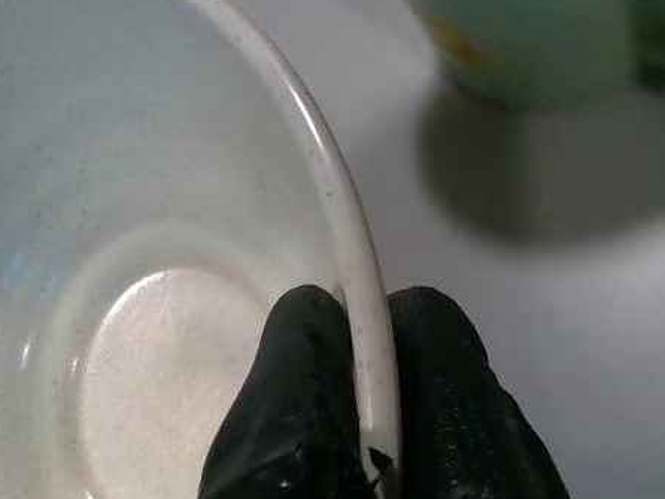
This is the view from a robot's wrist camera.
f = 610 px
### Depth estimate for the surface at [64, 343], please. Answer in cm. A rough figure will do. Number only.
16

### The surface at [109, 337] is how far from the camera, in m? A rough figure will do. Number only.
0.15

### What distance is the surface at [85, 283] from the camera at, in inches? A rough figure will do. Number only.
6

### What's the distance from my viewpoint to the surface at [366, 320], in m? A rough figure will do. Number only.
0.07

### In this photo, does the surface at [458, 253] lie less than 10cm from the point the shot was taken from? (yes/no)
No.

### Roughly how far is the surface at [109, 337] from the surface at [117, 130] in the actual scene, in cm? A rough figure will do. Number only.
5

